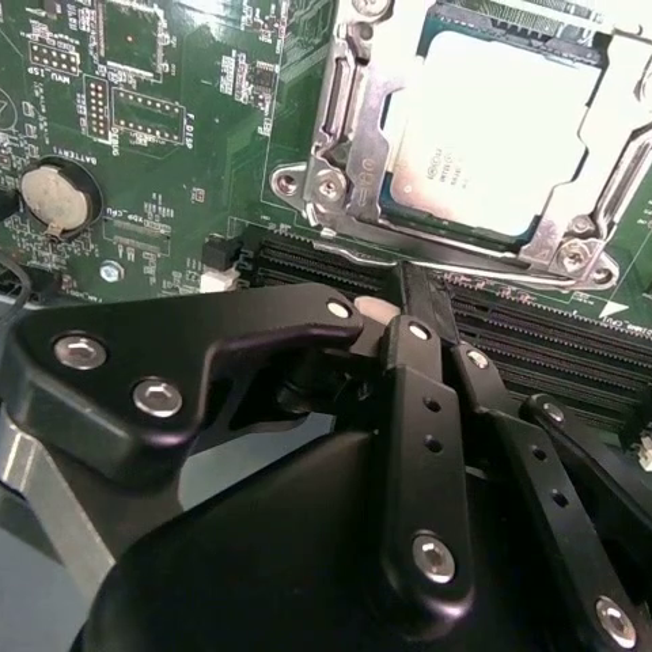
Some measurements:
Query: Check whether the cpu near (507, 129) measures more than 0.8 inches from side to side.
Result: yep
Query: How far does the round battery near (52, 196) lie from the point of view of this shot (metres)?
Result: 0.158 metres
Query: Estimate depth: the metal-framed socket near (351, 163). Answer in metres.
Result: 0.141 metres
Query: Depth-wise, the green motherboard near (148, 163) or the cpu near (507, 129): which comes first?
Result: the cpu
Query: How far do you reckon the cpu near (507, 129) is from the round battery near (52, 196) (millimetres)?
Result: 131 millimetres
